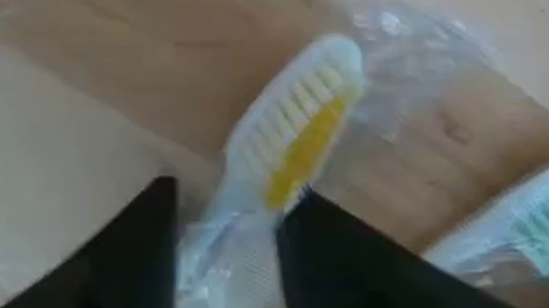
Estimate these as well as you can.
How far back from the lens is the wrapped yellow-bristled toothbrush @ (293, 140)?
3.8 inches.
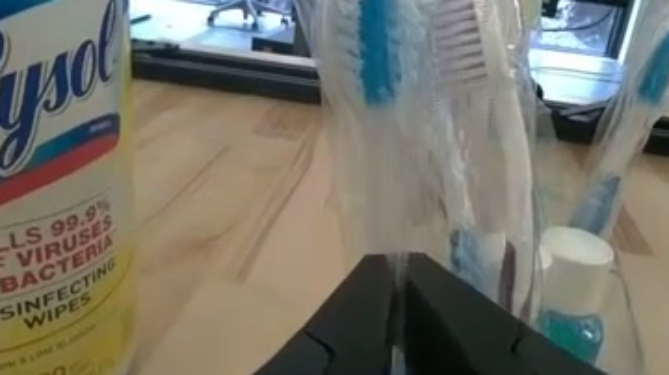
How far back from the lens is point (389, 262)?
4.0 inches.
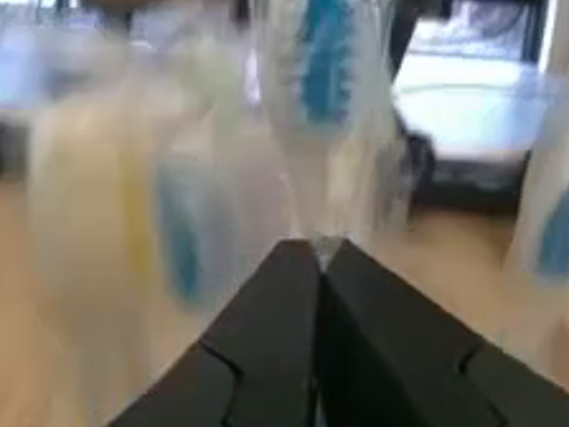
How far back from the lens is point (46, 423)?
13.4 inches.
